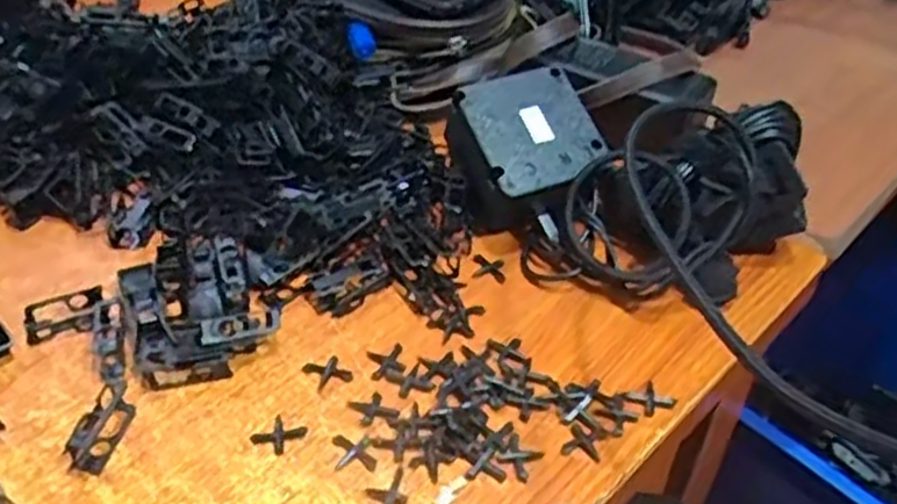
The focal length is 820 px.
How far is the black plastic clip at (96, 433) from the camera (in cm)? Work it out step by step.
Edges: (125, 381), (72, 468)
Actual span: about 4.5 cm
Span in pixels = sqrt((125 - 72)^2 + (468 - 381)^2) = 102 px
Depth = focal length * actual span / span in pixels = 820 * 4.5 / 102 = 36.2 cm
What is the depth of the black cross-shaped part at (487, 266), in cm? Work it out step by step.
Edges: (472, 258), (504, 265)
Actual span: about 1.8 cm
Span in pixels = sqrt((504 - 472)^2 + (265 - 258)^2) = 33 px
Depth = focal length * actual span / span in pixels = 820 * 1.8 / 33 = 44.7 cm
